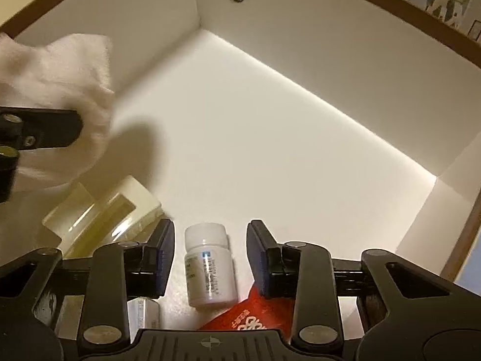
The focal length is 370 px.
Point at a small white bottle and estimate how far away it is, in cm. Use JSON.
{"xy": [208, 265], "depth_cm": 18.7}
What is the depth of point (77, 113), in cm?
16.5
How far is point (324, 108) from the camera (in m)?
0.26
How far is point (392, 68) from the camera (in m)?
0.19
